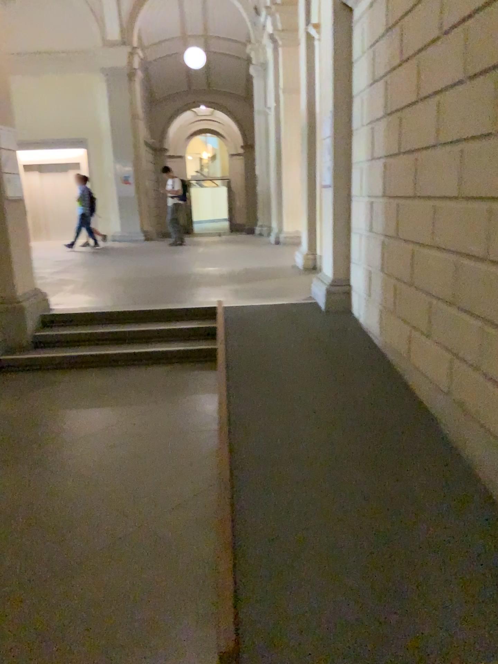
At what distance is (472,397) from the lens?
8.91ft

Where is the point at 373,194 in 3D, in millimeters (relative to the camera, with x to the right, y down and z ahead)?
(980, -1016, 4324)

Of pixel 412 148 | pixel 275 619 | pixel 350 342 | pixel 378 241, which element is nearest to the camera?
pixel 275 619

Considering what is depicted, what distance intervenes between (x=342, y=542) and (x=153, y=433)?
5.52 feet

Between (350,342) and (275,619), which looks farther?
(350,342)

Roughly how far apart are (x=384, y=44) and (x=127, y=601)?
3.83 metres

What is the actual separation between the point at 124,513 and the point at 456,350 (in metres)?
1.89

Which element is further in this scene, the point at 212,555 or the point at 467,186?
the point at 467,186

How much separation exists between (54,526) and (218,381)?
1422 millimetres

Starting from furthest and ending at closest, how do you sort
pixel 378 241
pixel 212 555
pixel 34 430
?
1. pixel 378 241
2. pixel 34 430
3. pixel 212 555

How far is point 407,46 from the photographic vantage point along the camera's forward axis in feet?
11.3

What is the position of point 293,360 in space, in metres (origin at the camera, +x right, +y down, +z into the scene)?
(0.35, 0.27, 4.23)

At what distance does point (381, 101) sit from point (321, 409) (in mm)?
2289

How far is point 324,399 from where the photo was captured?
11.8 ft

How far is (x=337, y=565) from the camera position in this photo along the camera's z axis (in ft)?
7.27

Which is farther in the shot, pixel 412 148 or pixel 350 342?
pixel 350 342

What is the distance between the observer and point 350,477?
2.78 meters

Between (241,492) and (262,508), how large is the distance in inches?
6.2

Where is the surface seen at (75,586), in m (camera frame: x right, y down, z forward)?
(-0.70, 1.06, 2.25)

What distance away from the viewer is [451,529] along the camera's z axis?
2.40 metres

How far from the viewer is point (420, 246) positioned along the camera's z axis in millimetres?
3355

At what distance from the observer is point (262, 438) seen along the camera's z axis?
3.18 m

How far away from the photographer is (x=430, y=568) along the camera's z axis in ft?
7.18
